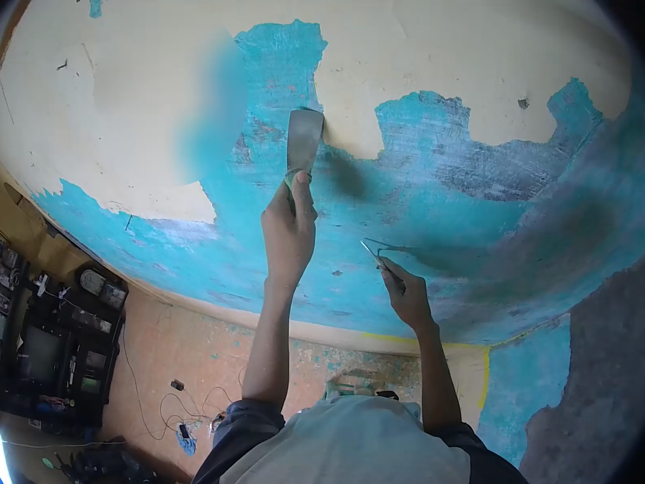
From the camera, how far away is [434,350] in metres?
0.416

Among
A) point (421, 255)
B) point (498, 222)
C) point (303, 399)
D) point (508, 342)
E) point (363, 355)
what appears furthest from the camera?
point (363, 355)

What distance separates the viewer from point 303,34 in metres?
0.184

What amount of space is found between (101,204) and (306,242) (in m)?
0.773

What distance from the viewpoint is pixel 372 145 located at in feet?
0.987

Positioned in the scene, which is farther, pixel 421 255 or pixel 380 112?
pixel 421 255

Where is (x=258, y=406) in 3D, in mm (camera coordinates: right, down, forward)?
(-94, 253, 313)

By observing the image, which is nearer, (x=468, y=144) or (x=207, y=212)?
(x=468, y=144)

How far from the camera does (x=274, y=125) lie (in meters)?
0.298

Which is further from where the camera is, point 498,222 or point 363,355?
point 363,355

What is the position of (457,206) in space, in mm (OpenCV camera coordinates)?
(221, -59, 360)

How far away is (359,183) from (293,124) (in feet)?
0.465

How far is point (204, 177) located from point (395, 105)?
1.167 feet

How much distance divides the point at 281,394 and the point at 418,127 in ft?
1.439

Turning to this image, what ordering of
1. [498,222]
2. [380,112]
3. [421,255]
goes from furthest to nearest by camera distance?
[421,255] → [498,222] → [380,112]

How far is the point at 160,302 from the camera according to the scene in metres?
2.221

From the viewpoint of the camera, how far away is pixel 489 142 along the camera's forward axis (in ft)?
0.801

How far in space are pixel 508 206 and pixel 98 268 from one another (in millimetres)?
3364

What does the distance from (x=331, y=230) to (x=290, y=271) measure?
21.7 cm

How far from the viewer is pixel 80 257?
1670 mm

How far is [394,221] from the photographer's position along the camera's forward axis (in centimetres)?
43.1

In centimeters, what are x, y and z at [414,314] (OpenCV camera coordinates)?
(17.2, 13.2, 42.3)

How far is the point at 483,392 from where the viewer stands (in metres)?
1.114
